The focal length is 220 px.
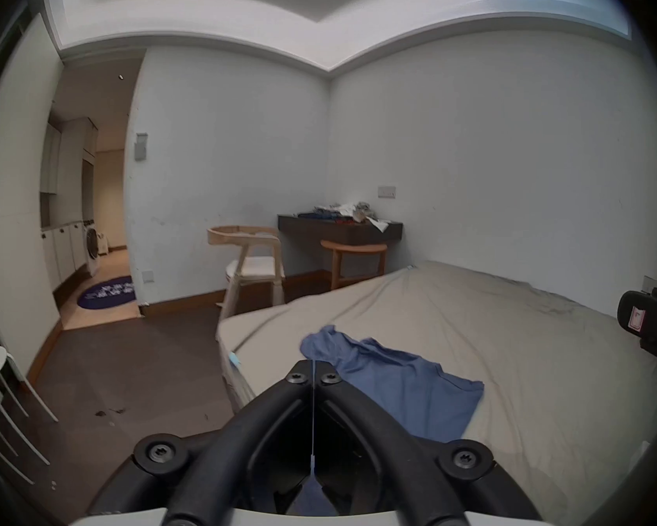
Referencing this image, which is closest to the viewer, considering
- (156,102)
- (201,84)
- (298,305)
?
(298,305)

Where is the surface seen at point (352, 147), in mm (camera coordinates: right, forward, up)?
(242, 1976, 1120)

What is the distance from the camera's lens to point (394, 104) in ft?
5.074

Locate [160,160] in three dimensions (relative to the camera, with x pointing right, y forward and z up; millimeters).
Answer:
(-1238, 1228, 771)

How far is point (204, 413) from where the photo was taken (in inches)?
28.74

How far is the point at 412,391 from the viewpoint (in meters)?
0.409

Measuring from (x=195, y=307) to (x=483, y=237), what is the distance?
7.467 ft

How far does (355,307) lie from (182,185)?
154.9 centimetres

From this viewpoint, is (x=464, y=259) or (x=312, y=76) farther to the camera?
(x=312, y=76)

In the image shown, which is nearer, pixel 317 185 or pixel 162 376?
pixel 162 376

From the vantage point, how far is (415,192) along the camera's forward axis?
1.604 meters

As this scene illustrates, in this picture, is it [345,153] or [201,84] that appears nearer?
[201,84]

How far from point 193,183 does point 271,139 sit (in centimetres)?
81.0

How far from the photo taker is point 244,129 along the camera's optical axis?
1.594m

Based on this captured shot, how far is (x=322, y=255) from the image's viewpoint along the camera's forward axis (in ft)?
8.059

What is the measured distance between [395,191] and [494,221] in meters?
0.824

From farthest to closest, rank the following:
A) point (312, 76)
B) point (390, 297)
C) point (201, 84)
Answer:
1. point (312, 76)
2. point (201, 84)
3. point (390, 297)

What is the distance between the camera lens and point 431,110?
133.8 centimetres

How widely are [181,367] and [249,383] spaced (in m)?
0.901

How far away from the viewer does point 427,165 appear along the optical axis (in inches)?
58.31

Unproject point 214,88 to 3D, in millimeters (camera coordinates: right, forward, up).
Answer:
(-922, 1310, 1458)

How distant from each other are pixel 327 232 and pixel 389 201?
665 mm

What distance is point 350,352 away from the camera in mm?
541
